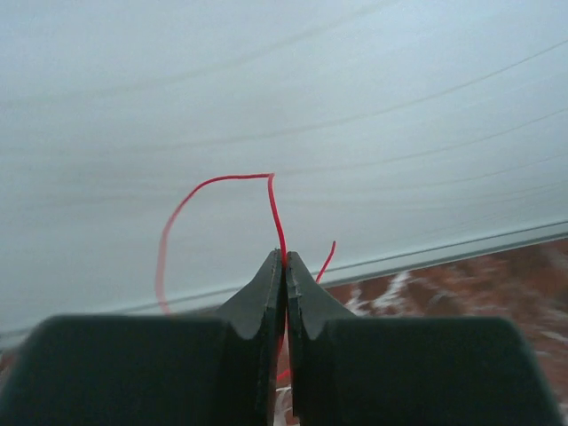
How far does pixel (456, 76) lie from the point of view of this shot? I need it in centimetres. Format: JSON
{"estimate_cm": 34.3}

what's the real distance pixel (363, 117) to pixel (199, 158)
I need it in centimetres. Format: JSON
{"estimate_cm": 17.5}

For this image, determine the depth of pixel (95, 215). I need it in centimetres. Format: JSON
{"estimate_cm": 38.8}

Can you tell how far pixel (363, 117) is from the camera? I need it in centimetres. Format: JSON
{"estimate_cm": 36.1}

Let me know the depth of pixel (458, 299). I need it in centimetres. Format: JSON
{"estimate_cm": 59.0}

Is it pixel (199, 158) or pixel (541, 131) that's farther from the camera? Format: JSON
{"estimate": "pixel (541, 131)"}

